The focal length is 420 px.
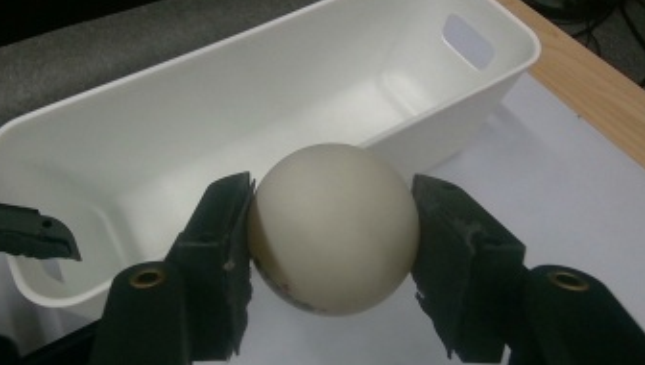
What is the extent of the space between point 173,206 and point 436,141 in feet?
0.560

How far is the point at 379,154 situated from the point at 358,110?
0.119 meters

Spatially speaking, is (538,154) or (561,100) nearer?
(538,154)

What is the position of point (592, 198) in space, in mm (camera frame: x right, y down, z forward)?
(187, 11, 304)

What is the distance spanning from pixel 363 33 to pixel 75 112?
0.614ft

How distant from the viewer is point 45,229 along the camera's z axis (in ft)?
0.462

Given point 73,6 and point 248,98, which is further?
point 73,6

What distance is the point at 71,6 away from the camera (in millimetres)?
1022

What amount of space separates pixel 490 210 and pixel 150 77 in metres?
0.230

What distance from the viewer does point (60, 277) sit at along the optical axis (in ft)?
0.565

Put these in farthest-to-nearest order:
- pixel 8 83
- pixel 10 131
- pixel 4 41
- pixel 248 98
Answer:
pixel 8 83
pixel 4 41
pixel 248 98
pixel 10 131

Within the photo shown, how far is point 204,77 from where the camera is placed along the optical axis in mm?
228

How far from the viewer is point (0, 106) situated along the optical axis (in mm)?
1085

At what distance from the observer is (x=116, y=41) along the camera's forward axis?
1225mm

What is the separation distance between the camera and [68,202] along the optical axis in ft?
0.747

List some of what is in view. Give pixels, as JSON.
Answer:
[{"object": "cream ball", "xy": [331, 227]}]

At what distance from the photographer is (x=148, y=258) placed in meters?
0.251

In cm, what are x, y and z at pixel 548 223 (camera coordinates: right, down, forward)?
(15.0, 2.8, 29.1)
